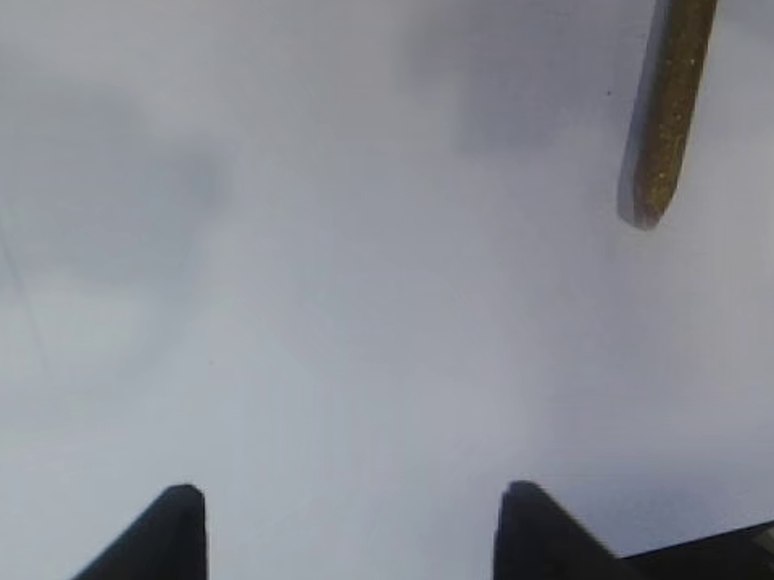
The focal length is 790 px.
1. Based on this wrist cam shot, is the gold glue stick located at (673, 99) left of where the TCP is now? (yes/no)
No
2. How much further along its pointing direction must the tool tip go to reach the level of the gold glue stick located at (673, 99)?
17cm
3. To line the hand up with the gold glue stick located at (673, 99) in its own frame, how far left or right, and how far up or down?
11cm to the right / 5cm up
